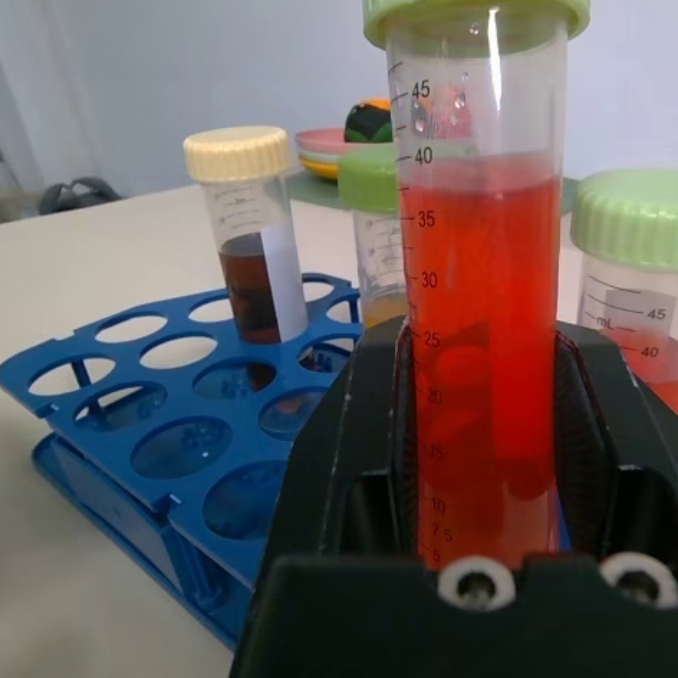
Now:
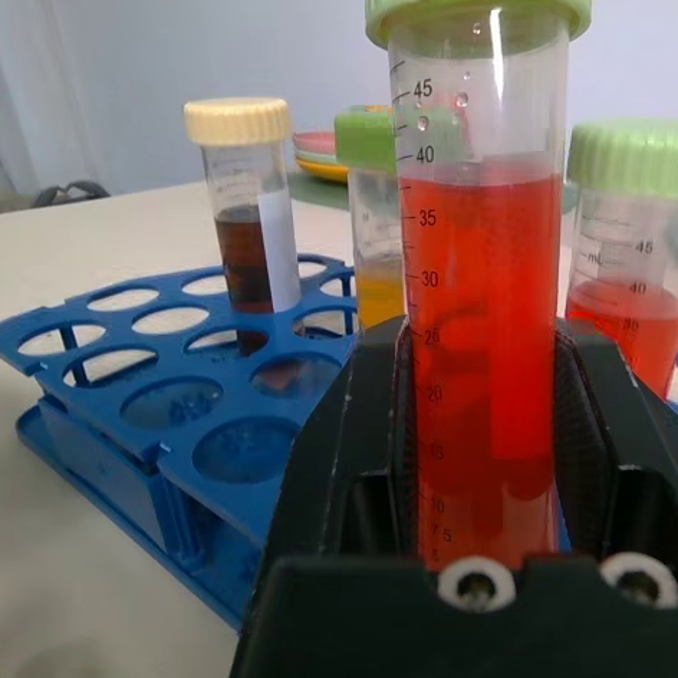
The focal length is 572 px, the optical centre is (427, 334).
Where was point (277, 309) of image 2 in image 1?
[284, 339]
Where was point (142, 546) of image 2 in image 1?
[158, 585]
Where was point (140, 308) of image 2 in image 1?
[148, 338]
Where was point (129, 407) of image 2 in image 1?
[140, 453]
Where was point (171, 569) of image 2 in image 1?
[187, 610]
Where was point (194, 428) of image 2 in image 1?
[206, 475]
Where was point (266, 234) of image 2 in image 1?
[270, 266]
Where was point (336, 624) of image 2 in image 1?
on the gripper
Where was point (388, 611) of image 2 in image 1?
on the gripper
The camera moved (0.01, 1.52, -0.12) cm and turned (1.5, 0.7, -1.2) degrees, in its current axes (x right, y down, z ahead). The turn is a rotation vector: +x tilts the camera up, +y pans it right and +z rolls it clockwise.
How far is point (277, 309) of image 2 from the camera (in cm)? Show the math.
In image 1: (284, 339)
Lens distortion: small
Without the rotation = (284, 339) rotated by (-1.5, -0.7, 1.2) degrees = (276, 351)
Disparity in y = 351 − 309 = 42 px
Pixels from centre = 351 − 334 = 17 px
Depth = (focal length × move down − pixels from centre × move ahead) ÷ disparity = (572 × 1.52 − 17 × (-0.12)) ÷ 42 = (869.44 − (-2.04)) ÷ 42 = 871.48 ÷ 42 = 20.7 cm
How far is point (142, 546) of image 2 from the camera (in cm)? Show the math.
In image 1: (158, 585)
Lens distortion: small
Without the rotation = (158, 585) rotated by (-1.5, -0.7, 1.2) degrees = (141, 599)
Disparity in y = 599 − 546 = 53 px
Pixels from centre = 599 − 334 = 265 px
Depth = (focal length × move down − pixels from centre × move ahead) ÷ disparity = (572 × 1.52 − 265 × (-0.12)) ÷ 53 = (869.44 − (-31.8)) ÷ 53 = 901.24 ÷ 53 = 17.0 cm
